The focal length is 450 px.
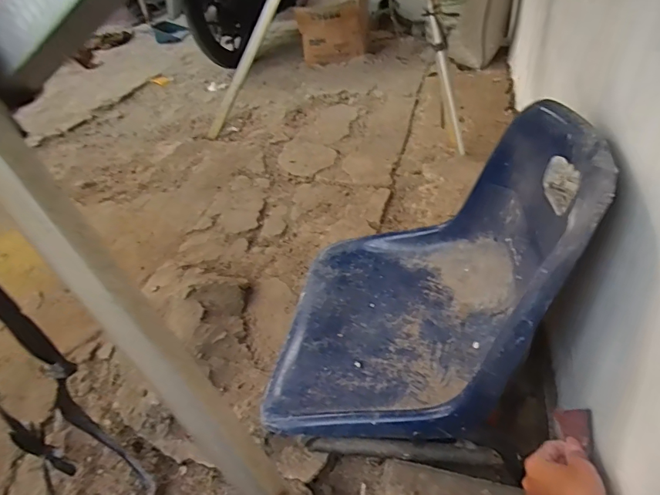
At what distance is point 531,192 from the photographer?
67.9 cm

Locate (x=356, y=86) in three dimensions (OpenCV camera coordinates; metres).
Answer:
(0.124, -0.750, 2.098)

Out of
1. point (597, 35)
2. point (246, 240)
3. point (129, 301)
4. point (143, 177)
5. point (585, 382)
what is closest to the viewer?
point (129, 301)

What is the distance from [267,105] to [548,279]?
6.087ft

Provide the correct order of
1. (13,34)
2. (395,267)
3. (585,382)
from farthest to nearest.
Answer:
(395,267), (585,382), (13,34)

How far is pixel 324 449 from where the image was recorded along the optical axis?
68.5cm

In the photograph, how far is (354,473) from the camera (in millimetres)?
725

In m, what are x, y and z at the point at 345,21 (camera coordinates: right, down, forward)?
(0.077, -1.153, 2.291)

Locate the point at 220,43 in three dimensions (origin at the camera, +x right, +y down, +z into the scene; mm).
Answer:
(-637, -1190, 2623)

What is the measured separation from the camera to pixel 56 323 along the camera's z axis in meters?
1.07

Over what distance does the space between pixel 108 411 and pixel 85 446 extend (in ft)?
0.21

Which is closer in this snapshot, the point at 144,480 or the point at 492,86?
the point at 144,480

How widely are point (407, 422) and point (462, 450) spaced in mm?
104

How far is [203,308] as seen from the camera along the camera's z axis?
95.2 centimetres

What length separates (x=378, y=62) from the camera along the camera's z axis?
2294 millimetres

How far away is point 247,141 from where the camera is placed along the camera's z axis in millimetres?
1787

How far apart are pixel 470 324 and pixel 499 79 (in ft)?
5.00

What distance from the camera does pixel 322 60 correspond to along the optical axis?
7.977 ft

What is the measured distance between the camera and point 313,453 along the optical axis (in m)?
0.71

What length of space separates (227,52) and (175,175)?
4.703 ft

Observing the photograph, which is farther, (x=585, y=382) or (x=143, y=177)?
(x=143, y=177)

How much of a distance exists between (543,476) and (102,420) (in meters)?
0.74

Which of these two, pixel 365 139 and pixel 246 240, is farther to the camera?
pixel 365 139
